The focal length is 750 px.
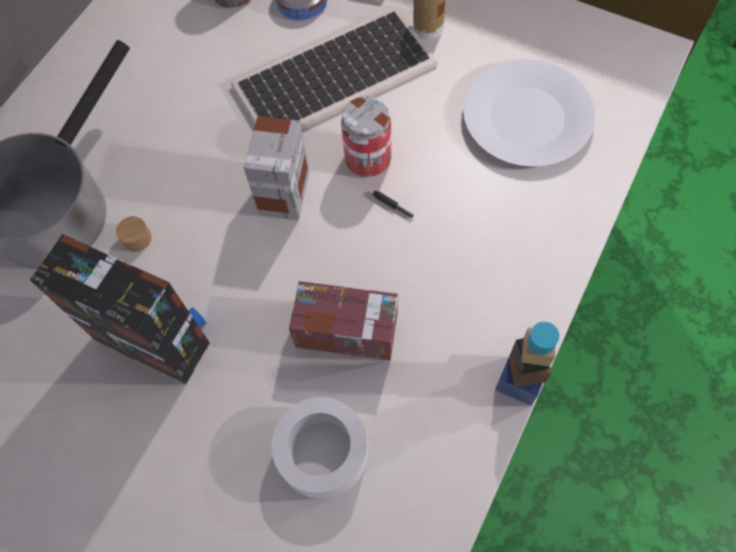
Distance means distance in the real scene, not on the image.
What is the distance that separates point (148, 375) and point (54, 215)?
295 millimetres

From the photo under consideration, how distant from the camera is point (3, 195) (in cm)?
111.2

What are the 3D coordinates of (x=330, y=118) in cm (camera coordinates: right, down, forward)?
(-5.8, -24.4, 116.4)

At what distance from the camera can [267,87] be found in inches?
46.11

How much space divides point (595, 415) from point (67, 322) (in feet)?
3.812

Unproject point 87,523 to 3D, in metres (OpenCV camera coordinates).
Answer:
(-0.345, 0.305, 0.926)

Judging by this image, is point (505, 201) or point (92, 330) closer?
point (92, 330)

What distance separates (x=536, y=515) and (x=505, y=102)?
911 millimetres

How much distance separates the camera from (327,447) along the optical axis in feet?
3.133

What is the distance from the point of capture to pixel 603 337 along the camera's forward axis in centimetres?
176.9

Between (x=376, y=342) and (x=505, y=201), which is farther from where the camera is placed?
(x=505, y=201)

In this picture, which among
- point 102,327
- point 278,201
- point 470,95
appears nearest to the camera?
point 102,327

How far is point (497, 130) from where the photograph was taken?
1140 mm

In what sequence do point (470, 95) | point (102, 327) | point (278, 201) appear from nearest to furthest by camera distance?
1. point (102, 327)
2. point (278, 201)
3. point (470, 95)

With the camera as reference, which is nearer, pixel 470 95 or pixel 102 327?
pixel 102 327

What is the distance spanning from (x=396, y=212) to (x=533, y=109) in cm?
27.5

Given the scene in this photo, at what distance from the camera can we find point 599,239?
106.3 cm

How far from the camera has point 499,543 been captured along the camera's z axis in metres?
1.588

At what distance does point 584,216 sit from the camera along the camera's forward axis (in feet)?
3.540

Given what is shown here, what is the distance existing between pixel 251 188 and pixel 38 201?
0.341 m

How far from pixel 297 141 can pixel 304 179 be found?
95 mm

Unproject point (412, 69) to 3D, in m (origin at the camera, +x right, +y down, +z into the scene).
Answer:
(0.070, -0.324, 1.180)

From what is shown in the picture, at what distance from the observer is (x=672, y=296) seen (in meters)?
1.805
